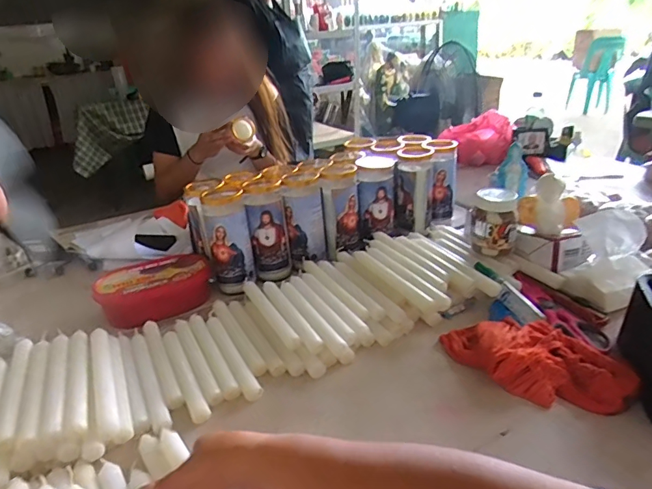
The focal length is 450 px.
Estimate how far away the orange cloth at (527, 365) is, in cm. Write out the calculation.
Opposite edges: (461, 328), (620, 412)
Real size: about 23.2 cm
Size in pixels = sqrt((620 - 461)^2 + (412 - 328)^2) = 180 px
Distance from the camera = focal length * real size / size in pixels = 450 * 23.2 / 180 = 58.0 cm
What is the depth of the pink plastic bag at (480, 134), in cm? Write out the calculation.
Opposite edges: (438, 137), (512, 137)
Real size: about 25.1 cm
Size in pixels = 512 - 438 = 74 px
Distance from the camera = focal length * real size / size in pixels = 450 * 25.1 / 74 = 152.6 cm
